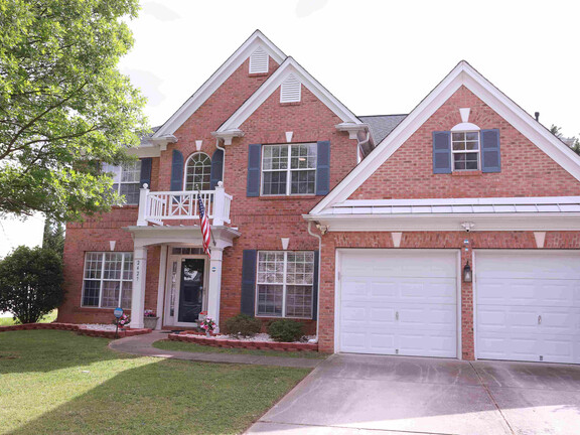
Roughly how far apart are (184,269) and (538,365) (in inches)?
424

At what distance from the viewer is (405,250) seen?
445 inches

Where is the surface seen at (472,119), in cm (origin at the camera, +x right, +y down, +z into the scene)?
(458, -246, 1170)

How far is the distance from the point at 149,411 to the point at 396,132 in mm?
8516

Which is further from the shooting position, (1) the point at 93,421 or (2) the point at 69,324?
(2) the point at 69,324

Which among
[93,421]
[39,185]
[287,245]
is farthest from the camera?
[287,245]

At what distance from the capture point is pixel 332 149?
14554 mm

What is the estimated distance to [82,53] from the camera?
1077cm

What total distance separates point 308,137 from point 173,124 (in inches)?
194

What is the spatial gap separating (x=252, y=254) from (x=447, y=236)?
6.04 meters

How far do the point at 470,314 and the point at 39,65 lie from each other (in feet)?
36.7

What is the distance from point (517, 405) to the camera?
22.6 feet

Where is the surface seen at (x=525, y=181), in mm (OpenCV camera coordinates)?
(5564, -846, 11030)

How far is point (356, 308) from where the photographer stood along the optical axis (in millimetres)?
11417

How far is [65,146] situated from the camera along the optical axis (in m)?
11.2

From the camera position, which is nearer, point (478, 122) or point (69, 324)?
point (478, 122)

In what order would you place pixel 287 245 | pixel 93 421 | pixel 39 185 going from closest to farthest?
pixel 93 421 < pixel 39 185 < pixel 287 245

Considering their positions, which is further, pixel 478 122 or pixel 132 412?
pixel 478 122

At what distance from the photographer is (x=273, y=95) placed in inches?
603

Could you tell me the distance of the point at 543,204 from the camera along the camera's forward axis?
10637mm

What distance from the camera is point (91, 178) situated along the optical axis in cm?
1143

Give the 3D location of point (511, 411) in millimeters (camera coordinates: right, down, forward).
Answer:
(3112, 2729, 6566)

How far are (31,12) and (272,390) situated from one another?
8.85m
